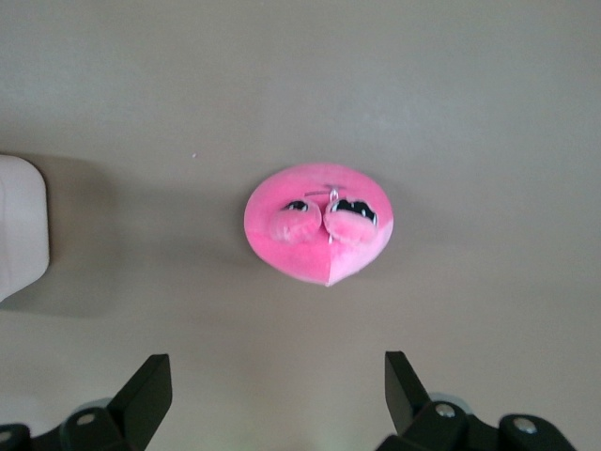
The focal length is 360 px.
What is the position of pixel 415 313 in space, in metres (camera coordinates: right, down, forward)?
(0.177, 0.135, 0.568)

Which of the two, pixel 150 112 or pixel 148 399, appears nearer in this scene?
pixel 148 399

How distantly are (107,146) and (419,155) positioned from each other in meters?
0.456

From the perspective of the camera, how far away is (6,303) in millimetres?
594

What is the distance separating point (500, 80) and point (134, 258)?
0.596 m

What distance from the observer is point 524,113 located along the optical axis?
0.500 m

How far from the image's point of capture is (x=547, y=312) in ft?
1.832

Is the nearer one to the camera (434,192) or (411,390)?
(411,390)

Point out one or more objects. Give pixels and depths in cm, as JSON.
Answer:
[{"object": "toy", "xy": [319, 226], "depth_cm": 36.5}]

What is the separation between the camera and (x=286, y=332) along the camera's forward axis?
0.583m

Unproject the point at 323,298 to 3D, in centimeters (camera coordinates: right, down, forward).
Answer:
(3.2, 11.1, 56.9)

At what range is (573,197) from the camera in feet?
1.709

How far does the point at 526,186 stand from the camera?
521 millimetres

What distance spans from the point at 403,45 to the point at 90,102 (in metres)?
0.450

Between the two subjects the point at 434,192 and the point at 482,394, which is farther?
the point at 482,394

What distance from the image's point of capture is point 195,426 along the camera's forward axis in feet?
2.062

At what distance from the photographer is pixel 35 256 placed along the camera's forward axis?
20.66 inches

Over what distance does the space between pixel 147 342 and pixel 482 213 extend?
0.565 m
